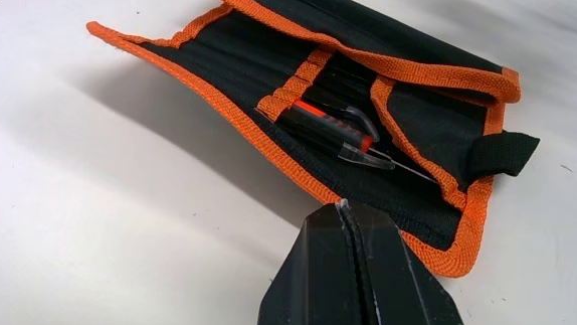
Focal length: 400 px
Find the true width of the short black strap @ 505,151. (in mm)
28 mm
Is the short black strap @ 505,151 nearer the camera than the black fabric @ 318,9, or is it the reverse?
the short black strap
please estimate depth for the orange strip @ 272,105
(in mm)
170 mm
